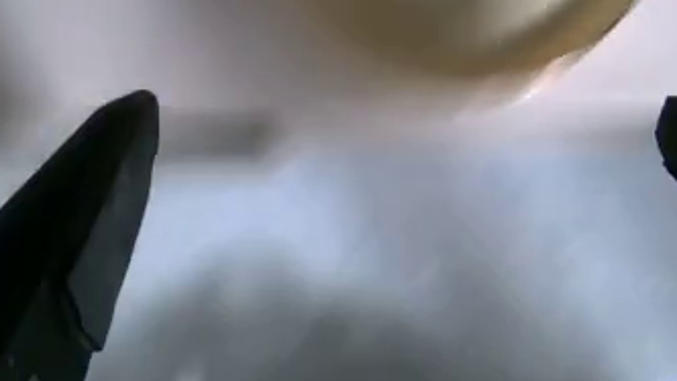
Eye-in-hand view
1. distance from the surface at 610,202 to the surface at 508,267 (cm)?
11.5 cm
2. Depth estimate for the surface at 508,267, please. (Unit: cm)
65.7 cm
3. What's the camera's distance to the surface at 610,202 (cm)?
62.2 cm
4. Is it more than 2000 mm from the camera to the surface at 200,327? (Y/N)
N
